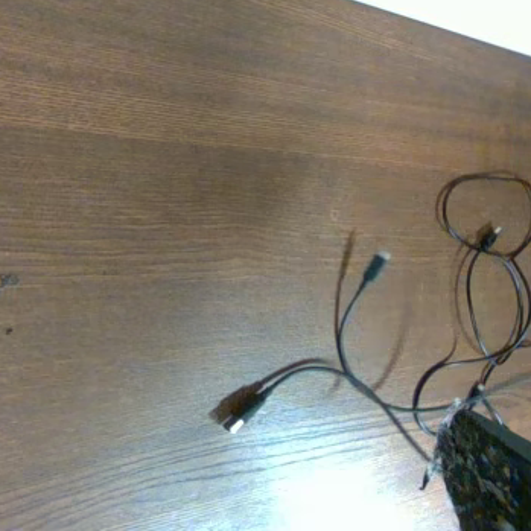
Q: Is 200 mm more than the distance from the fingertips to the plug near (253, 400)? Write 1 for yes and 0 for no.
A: 0
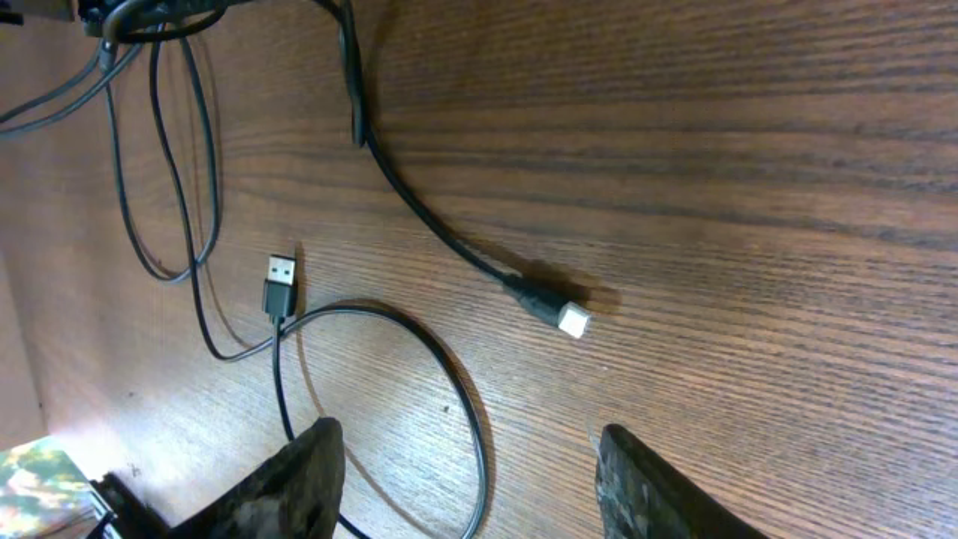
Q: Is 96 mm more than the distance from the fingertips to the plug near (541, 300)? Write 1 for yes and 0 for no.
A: 1
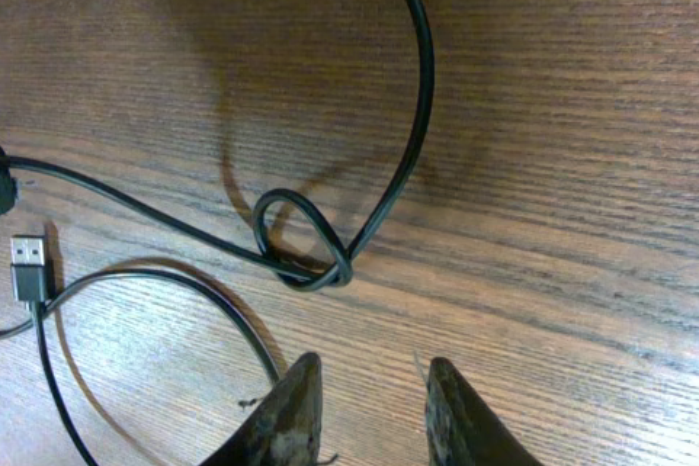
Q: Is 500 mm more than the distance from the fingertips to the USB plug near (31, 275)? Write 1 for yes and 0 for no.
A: 1
